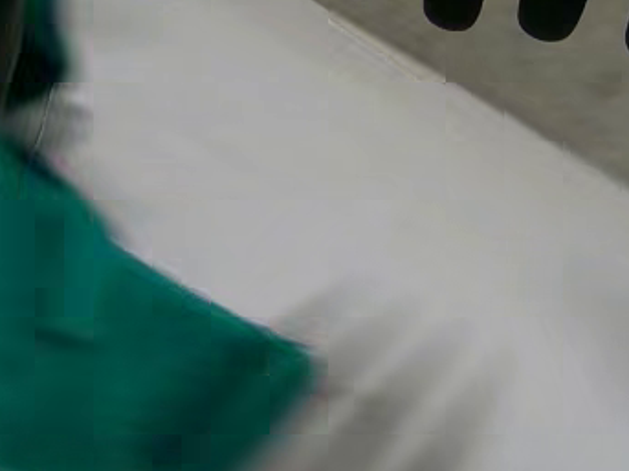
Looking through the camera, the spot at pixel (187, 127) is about 0.403m away.
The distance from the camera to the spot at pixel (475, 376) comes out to 0.312m.
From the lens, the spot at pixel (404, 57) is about 0.735m away.
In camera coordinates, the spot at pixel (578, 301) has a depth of 0.416m.
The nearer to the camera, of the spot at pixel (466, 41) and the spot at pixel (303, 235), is the spot at pixel (303, 235).
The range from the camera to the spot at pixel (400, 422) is 0.268m.
